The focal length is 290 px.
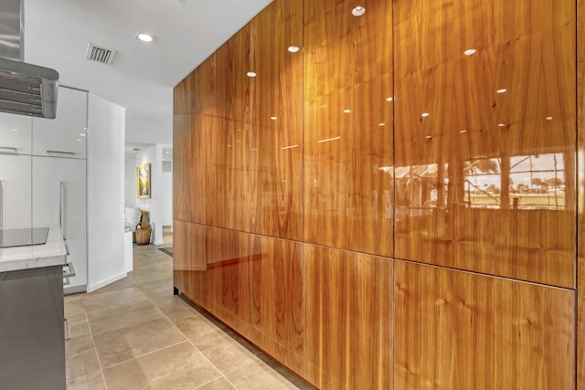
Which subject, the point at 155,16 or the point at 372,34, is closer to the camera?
the point at 372,34

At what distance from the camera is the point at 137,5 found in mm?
2066

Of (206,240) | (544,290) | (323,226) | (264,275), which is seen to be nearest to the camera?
(544,290)

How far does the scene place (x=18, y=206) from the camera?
3.29 meters

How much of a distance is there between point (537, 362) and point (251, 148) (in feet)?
6.50

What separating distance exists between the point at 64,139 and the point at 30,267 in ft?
10.1

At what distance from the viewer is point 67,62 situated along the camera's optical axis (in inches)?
115

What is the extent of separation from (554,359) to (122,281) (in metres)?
4.82

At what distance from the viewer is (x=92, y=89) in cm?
369

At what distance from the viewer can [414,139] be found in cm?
127

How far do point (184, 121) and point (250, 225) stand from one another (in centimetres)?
184

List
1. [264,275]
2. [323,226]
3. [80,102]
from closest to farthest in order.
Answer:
1. [323,226]
2. [264,275]
3. [80,102]

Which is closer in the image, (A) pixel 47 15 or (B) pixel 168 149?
(A) pixel 47 15

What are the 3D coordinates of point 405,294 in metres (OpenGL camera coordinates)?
(0.51, -0.45, -1.30)

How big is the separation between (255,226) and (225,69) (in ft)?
4.85

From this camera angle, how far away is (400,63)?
131 cm

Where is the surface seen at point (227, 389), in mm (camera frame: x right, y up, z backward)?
(-430, -1280, -1875)

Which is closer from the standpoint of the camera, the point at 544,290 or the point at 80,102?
the point at 544,290

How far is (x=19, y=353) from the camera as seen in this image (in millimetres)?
1332

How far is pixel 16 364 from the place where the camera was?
1.33 meters

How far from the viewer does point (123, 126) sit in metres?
4.48

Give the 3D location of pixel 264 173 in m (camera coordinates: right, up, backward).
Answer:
(-0.21, 0.16, -2.14)

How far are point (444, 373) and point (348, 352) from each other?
0.51m
